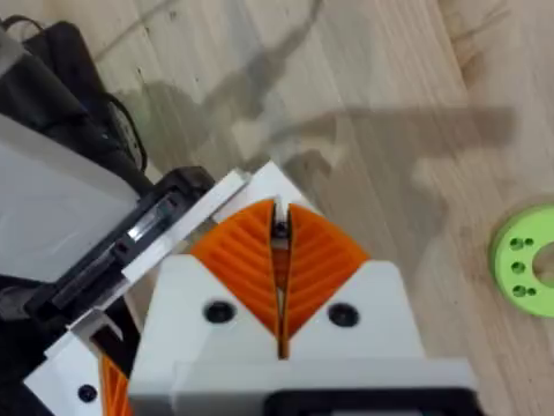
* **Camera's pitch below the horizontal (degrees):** 75°
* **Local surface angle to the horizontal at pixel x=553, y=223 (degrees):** 2°
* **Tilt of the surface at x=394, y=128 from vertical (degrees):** 90°
